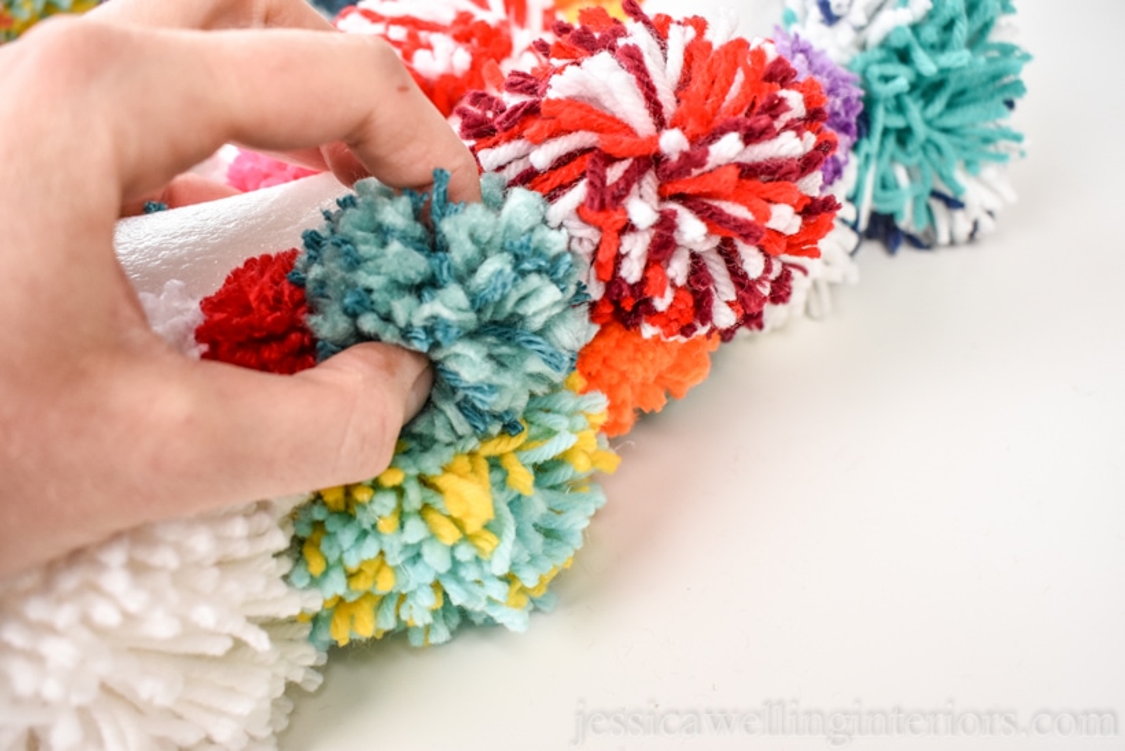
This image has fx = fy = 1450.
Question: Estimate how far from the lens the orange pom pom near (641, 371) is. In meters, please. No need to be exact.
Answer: Around 0.32 m.

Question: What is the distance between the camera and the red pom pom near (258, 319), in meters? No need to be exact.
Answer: About 0.28 m.

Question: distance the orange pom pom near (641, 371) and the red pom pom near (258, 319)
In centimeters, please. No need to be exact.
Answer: Straight line: 9 cm.

